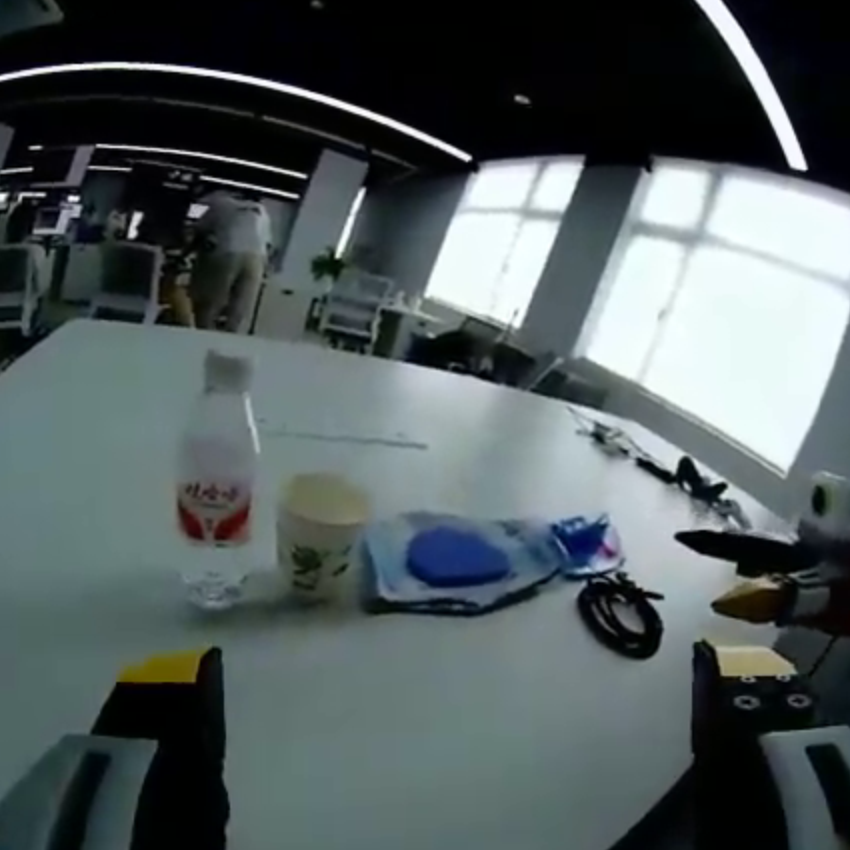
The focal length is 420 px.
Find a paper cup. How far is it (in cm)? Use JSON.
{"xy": [321, 533], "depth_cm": 27.0}
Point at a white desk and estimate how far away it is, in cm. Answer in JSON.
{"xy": [365, 779], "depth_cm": 18.7}
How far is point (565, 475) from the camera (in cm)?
79.1
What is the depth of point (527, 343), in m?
3.215
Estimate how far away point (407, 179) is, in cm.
478.1
